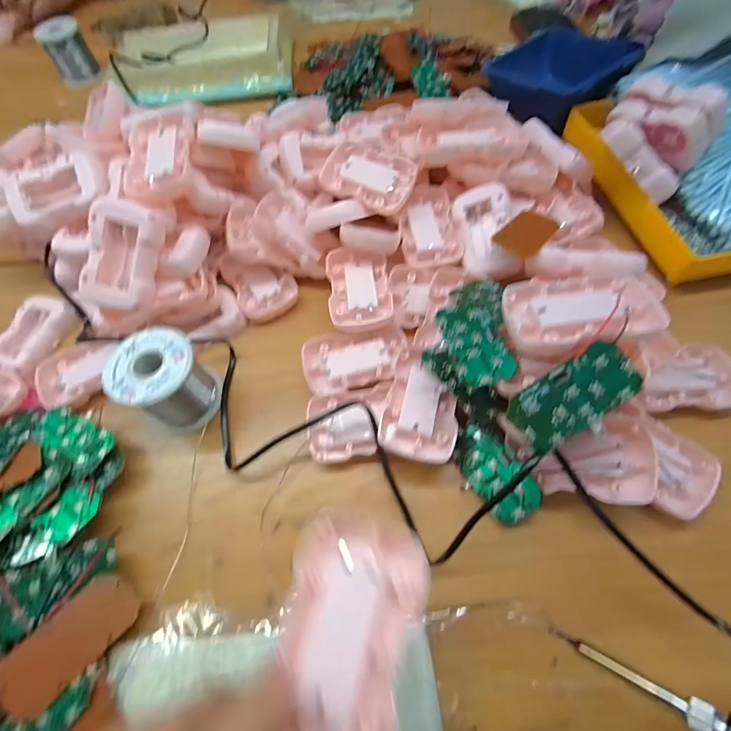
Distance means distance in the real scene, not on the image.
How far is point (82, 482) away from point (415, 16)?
811 millimetres

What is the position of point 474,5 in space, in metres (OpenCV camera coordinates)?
(0.186, -0.613, 0.643)

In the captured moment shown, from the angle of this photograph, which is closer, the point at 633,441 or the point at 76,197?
the point at 633,441

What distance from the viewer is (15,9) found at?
0.661m

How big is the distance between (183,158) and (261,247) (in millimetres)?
91

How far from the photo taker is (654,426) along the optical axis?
277mm

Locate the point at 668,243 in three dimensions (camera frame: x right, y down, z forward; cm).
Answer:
(26.9, -10.9, 33.5)

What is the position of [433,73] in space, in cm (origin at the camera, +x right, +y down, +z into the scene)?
(9.0, -38.9, 50.3)

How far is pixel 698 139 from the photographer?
1.079ft

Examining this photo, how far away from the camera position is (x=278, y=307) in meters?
0.357

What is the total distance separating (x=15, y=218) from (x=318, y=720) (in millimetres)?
436

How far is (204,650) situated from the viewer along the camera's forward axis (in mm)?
236

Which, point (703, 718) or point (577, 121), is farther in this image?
point (577, 121)

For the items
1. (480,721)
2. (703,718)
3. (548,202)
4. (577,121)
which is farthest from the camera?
(577,121)

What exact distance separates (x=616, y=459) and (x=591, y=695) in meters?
0.136

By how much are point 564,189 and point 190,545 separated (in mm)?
463

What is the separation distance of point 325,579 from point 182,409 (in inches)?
7.66

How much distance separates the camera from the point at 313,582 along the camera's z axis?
0.163m

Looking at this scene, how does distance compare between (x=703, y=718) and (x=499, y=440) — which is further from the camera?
(x=499, y=440)

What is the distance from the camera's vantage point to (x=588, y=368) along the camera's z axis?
220mm

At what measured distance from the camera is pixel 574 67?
494mm

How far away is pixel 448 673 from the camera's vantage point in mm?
228

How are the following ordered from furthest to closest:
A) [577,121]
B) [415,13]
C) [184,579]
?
[415,13] > [577,121] > [184,579]
